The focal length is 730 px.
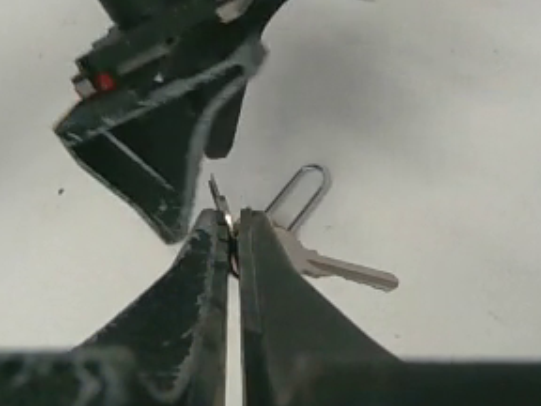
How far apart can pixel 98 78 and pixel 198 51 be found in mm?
54

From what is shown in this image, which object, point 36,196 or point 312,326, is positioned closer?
point 312,326

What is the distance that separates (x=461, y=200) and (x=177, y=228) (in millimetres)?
164

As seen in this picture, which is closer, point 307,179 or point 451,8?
point 307,179

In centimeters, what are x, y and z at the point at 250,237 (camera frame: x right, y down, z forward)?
(-0.3, 0.6, 12.5)

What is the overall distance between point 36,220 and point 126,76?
225 mm

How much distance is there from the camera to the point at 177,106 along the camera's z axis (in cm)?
31.2

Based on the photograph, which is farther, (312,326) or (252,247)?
(252,247)

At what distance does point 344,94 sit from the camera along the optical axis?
0.48 m

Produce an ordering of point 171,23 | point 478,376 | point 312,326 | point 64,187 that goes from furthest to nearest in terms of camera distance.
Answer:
1. point 64,187
2. point 171,23
3. point 312,326
4. point 478,376

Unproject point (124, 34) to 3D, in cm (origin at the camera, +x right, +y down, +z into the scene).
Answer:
(-6.4, -7.3, 31.2)

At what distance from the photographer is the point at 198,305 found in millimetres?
96

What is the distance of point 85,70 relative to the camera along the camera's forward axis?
322 millimetres

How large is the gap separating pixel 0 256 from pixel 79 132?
21.7 cm

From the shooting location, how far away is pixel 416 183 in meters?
0.43

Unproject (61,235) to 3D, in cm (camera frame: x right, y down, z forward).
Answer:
(-14.1, 2.2, 49.1)

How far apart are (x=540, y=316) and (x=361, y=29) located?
0.769 ft

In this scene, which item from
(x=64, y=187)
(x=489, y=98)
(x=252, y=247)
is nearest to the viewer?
(x=252, y=247)

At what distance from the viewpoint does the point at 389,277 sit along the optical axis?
1.306 ft

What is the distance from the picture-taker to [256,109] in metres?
0.50

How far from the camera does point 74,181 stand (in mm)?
513

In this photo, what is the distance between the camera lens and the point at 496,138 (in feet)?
1.41

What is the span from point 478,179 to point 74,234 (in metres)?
0.26
